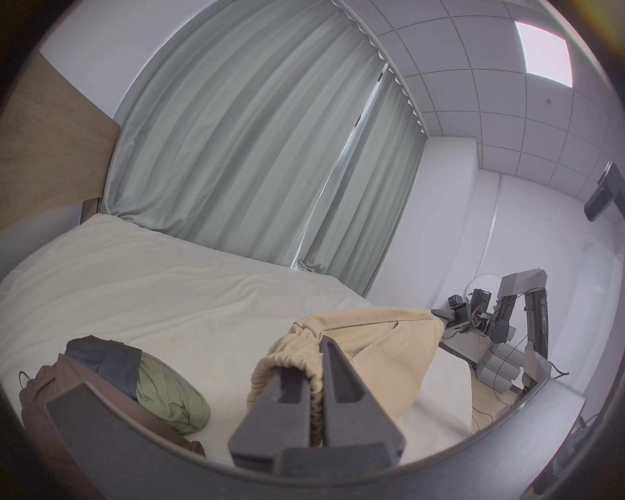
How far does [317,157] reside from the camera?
4.024 ft

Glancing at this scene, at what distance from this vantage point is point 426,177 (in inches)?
80.57

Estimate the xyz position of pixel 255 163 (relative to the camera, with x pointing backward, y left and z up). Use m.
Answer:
(-0.989, 0.370, 0.562)

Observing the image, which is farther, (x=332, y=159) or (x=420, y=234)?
(x=420, y=234)

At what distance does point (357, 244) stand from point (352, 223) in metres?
0.29

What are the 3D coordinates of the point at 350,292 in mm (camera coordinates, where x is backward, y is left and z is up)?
(-1477, -347, -380)

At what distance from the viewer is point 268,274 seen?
1.03 m

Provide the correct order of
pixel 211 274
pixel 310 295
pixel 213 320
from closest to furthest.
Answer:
pixel 213 320 → pixel 211 274 → pixel 310 295

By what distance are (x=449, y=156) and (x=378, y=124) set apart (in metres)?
1.41

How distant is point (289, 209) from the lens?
125.6 cm

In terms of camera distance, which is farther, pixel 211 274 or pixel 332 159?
pixel 332 159

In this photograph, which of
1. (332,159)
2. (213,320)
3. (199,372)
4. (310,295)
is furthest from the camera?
(332,159)

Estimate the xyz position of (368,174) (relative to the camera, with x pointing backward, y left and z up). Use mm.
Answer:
(-1554, -560, 753)

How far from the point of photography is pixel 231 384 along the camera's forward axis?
0.876 feet

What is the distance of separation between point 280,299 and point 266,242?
0.61 metres

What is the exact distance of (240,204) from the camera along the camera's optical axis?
3.445 feet

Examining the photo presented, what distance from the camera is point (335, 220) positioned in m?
1.52

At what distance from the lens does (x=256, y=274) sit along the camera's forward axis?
0.93m

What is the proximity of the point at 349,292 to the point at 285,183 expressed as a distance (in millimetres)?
1045

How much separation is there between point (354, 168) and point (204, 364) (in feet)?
5.35

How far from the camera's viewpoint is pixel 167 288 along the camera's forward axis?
1.393 ft

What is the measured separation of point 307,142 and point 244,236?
84.2 centimetres

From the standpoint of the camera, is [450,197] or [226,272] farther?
[450,197]
